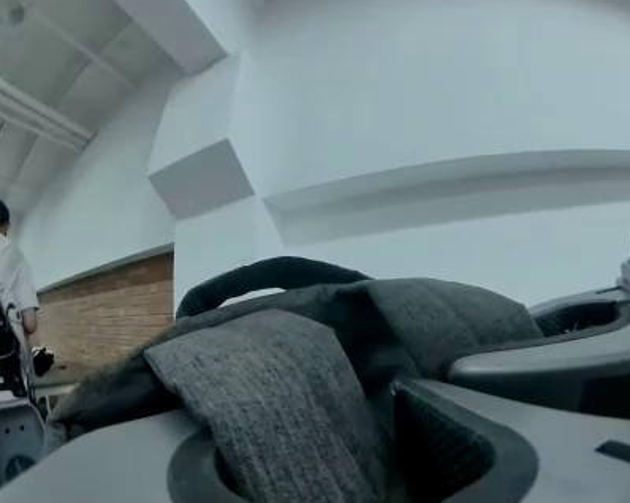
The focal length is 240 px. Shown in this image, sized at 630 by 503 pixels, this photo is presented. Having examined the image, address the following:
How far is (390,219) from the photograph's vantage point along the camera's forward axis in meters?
0.81

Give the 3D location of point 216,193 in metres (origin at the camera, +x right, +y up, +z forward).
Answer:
(-0.352, 0.205, 0.833)

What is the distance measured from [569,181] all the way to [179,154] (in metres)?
1.43

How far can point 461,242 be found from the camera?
0.71 meters

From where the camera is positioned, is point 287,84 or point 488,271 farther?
point 287,84

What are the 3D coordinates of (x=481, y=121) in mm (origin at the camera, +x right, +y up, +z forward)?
(536, 449, 628)

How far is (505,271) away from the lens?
635 mm

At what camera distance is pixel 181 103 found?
34.76 inches

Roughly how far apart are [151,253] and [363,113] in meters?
1.14

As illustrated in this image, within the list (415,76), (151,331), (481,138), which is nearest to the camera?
(481,138)

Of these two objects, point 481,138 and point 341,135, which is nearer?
point 481,138

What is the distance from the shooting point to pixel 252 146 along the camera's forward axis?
828mm

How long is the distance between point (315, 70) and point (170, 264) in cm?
113.1

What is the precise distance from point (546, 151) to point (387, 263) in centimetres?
66.9

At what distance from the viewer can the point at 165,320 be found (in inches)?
43.99

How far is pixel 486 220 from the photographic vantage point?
2.259 feet

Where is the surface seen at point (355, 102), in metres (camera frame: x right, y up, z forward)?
(0.134, 0.556, 0.804)

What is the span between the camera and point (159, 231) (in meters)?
1.07

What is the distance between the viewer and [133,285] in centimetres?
125.0

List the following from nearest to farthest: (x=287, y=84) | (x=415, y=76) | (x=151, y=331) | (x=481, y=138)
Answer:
1. (x=481, y=138)
2. (x=415, y=76)
3. (x=287, y=84)
4. (x=151, y=331)

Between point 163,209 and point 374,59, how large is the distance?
3.764 ft

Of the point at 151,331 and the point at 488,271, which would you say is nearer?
the point at 488,271

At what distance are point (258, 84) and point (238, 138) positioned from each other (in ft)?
1.26
